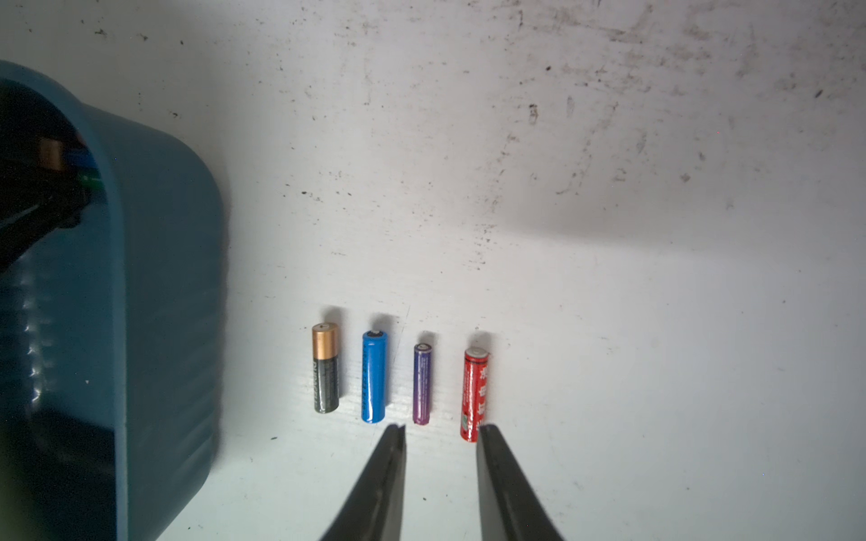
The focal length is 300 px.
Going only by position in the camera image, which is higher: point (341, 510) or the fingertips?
the fingertips
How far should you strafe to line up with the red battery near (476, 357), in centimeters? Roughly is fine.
2 centimeters right
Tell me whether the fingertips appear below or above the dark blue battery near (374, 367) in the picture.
below
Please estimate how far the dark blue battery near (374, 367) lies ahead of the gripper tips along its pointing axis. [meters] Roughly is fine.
0.07 meters
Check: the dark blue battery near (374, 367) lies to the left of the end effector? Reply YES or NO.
YES
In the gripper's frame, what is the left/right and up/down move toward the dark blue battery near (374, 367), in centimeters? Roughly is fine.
3 centimeters left, then 3 centimeters down
